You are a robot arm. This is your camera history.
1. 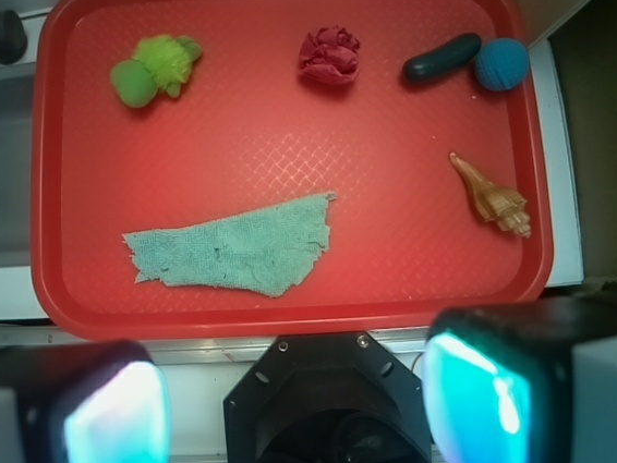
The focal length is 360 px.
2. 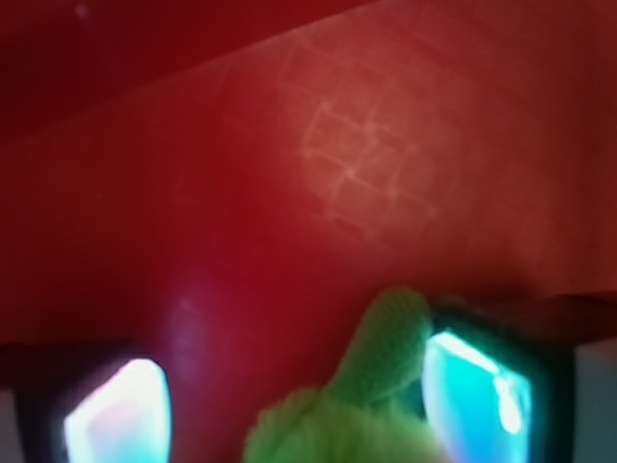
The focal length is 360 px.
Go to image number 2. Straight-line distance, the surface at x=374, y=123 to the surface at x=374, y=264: 3.1 centimeters.
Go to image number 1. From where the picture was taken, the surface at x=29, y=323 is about 28.6 centimeters away.
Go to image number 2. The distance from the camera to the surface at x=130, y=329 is 7.9 centimeters.
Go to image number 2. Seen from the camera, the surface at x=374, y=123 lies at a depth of 7.9 centimeters.
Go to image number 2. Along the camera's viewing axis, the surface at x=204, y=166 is 7.7 centimeters out.
